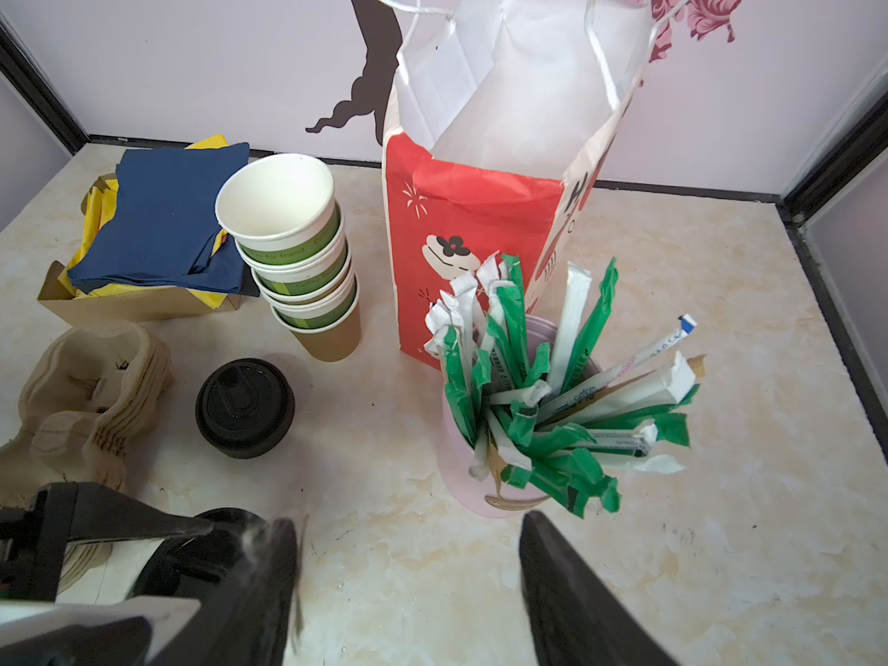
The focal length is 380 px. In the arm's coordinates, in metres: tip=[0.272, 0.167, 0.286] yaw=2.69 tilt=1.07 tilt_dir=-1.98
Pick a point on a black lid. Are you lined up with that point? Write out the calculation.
Black lid: at (244, 411)
Where the gripper would land if lowered straight down: (427, 575)
Offset right in the image ≈ -0.168 m
Offset up in the image ≈ 0.124 m
Image right, in the arm's axes = (cos(yaw), sin(yaw)) = (cos(2.69), sin(2.69)) = (-0.900, 0.436)
Image up, in the arm's axes = (-sin(yaw), cos(yaw)) = (-0.436, -0.900)
Move = offset right × image right + offset up × image up = -0.168 × (-0.900, 0.436) + 0.124 × (-0.436, -0.900) = (0.097, -0.185) m
New position = tip + move = (0.272, 0.167) + (0.097, -0.185) = (0.369, -0.018) m
Distance to move = √(0.097² + (-0.185)²) = 0.209 m
Lined up (within 0.02 m)? 0.209 ≥ 0.02, so no
